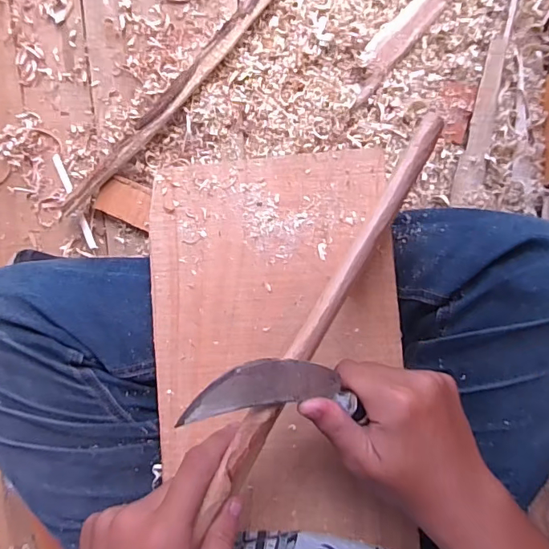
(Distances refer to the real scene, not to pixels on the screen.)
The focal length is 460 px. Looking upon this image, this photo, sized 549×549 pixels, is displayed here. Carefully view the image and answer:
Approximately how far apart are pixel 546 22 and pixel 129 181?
19.29 inches

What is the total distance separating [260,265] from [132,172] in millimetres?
253

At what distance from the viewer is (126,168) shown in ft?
1.777

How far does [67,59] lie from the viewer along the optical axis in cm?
53.9

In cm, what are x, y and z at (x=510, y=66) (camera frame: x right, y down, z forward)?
(25.5, -22.6, 50.3)

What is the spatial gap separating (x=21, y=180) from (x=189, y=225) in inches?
11.91

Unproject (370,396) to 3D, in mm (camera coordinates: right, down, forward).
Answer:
(56, 71, 277)

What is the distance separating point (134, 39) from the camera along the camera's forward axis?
1.738ft

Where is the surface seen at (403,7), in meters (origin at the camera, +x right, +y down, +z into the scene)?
(0.140, -0.293, 0.505)

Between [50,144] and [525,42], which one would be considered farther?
[50,144]

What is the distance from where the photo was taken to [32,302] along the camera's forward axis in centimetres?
37.1

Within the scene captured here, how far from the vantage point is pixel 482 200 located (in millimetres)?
506

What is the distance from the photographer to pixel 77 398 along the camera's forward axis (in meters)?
0.367

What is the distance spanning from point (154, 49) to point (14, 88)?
0.571 feet

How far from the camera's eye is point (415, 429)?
0.268 m

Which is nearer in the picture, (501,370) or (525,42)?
(501,370)

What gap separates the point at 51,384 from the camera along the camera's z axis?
0.361 metres

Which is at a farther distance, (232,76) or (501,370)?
(232,76)

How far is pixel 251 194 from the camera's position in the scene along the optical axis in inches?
15.15

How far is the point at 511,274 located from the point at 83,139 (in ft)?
1.580

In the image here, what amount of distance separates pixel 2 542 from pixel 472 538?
0.622m

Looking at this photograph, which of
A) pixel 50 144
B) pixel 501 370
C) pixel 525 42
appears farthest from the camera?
pixel 50 144

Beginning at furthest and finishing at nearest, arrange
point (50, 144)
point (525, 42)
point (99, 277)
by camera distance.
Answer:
point (50, 144) > point (525, 42) > point (99, 277)
